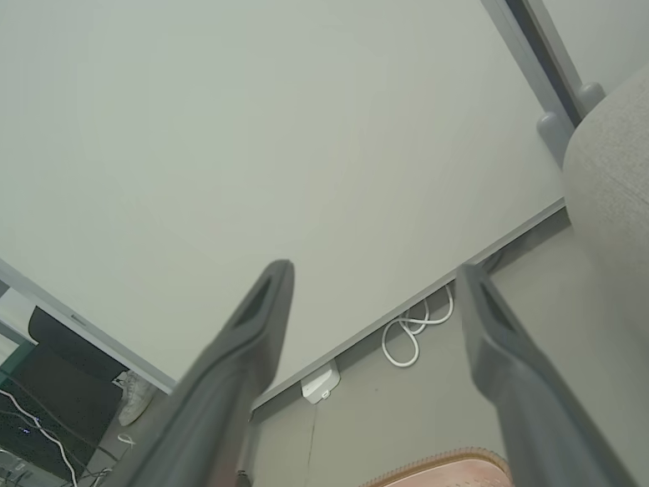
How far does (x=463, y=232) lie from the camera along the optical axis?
0.772m

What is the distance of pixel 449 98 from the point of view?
2.155 feet

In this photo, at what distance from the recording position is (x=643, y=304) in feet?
0.980

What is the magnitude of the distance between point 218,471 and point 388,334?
0.922 metres

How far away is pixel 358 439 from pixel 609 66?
2.647 feet

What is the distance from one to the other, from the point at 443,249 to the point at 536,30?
406mm

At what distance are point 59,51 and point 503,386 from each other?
2.634 feet

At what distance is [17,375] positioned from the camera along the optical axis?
1624 mm

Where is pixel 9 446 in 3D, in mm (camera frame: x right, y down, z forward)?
(-1094, 708, 1501)

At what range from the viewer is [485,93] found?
649 mm

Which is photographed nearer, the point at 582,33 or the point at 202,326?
the point at 582,33

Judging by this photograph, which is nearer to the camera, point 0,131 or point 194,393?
point 194,393

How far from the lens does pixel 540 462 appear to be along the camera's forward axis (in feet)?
0.189

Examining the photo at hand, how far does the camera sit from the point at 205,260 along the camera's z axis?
2.731ft

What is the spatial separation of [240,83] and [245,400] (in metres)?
0.666

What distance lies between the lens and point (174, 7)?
62.7 centimetres

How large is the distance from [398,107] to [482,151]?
0.169 meters

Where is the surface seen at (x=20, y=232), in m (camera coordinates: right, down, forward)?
(-0.565, -0.020, 0.825)

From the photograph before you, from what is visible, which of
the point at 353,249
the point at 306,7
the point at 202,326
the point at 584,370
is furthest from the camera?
the point at 202,326

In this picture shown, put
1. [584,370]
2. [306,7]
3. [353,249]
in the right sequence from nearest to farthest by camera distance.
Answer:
[584,370], [306,7], [353,249]

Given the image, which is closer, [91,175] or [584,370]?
[584,370]

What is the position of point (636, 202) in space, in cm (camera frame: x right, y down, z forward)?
(23.5, -3.2, 27.8)

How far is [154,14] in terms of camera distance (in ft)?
2.078
